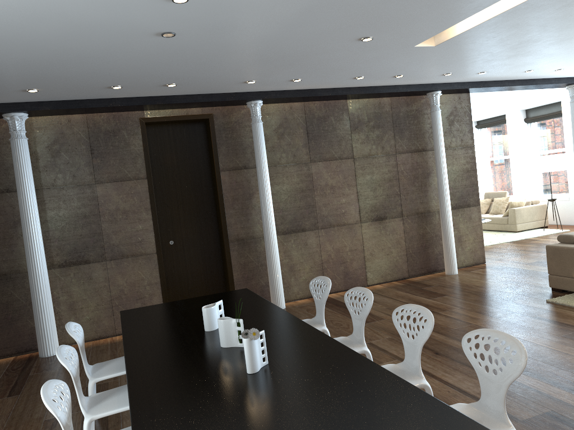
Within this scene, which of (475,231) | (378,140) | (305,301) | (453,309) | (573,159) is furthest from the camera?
(573,159)

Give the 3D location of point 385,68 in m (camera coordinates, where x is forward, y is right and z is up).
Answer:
(6.12, 1.22, 1.81)

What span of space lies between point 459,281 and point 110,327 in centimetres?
495

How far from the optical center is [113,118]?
21.1 ft

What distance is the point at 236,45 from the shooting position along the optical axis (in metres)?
4.49

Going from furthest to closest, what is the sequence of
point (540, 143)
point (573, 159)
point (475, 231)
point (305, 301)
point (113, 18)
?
point (540, 143)
point (573, 159)
point (475, 231)
point (305, 301)
point (113, 18)

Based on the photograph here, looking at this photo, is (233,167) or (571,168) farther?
(571,168)

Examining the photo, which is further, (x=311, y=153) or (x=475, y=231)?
(x=475, y=231)

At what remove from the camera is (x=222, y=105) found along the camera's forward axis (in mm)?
6811

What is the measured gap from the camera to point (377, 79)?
22.3 feet

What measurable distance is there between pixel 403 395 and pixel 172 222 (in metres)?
5.30

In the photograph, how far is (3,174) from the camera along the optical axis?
6.03 meters

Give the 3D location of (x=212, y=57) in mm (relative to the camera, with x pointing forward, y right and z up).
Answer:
(4777, -714, 1516)

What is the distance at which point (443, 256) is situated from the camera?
8187 millimetres

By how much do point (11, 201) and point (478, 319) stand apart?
5640mm

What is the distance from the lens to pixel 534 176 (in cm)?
1313

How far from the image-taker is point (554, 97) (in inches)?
440

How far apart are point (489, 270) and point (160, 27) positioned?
628 centimetres

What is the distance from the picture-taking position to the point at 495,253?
9351 millimetres

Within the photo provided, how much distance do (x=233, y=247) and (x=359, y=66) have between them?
2.95 m

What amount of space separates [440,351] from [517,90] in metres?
6.65

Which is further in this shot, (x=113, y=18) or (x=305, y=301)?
(x=305, y=301)

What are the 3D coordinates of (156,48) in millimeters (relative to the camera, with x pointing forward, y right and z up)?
(4315, -1131, 1443)
